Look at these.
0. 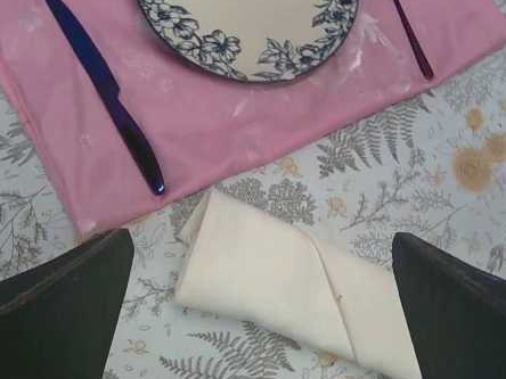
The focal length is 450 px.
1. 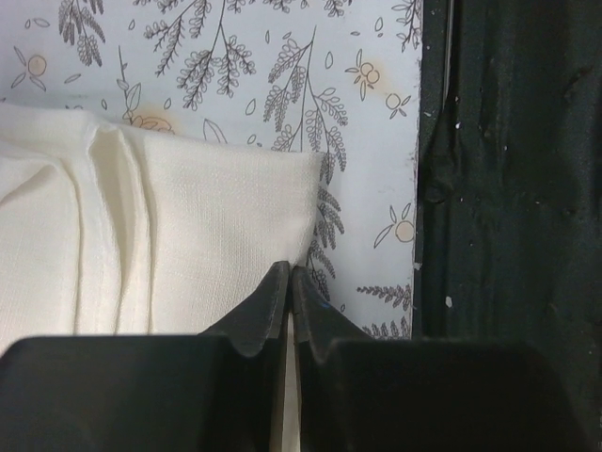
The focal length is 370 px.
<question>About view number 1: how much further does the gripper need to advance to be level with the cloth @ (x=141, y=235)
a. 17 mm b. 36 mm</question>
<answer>a. 17 mm</answer>
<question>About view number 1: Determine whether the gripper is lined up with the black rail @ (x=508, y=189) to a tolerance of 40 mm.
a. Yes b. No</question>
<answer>b. No</answer>
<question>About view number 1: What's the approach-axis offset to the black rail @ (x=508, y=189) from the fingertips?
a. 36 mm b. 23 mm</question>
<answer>b. 23 mm</answer>
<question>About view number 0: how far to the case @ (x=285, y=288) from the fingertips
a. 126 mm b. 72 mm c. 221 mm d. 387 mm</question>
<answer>c. 221 mm</answer>
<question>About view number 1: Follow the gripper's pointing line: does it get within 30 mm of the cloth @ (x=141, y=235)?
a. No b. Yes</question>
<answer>a. No</answer>
